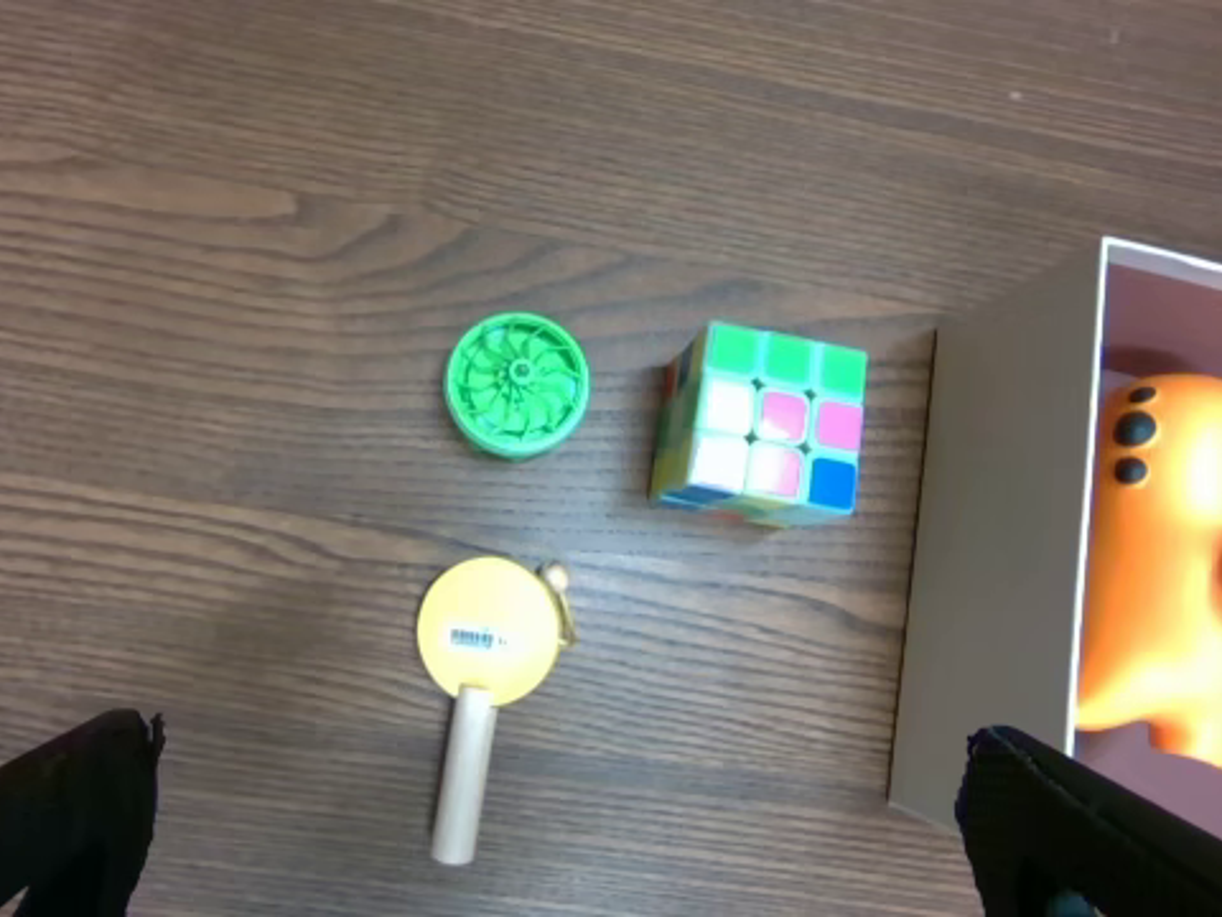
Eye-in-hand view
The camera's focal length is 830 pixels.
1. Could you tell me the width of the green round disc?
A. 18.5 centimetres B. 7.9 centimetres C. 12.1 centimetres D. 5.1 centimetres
D
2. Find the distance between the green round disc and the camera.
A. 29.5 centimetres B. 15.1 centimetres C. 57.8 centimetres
A
